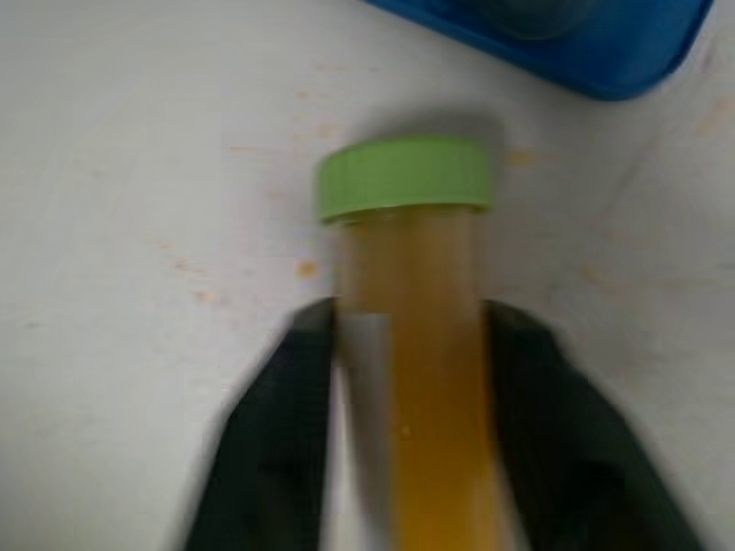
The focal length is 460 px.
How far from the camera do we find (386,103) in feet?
0.387

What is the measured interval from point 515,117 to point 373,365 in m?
0.073

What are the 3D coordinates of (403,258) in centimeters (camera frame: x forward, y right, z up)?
(8.3, 0.7, 0.3)

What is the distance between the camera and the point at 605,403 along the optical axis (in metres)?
0.067

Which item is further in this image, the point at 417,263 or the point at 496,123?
the point at 496,123

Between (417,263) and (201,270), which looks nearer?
(417,263)

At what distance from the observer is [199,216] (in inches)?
4.93

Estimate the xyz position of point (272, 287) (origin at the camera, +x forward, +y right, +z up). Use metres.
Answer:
(0.123, -0.025, -0.004)

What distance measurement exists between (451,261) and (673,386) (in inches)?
2.85

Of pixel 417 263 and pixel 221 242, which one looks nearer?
pixel 417 263

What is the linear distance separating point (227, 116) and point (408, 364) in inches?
3.35

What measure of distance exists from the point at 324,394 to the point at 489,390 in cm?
3.1

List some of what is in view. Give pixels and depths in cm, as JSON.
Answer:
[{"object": "yellow test tube", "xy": [428, 380], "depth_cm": 8.1}, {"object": "green cap", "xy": [404, 178], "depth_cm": 8.4}]

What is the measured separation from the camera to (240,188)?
12.3 cm

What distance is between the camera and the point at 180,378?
127 millimetres

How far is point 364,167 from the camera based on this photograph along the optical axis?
0.086 m

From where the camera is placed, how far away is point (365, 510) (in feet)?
0.280

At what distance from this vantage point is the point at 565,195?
0.112 meters
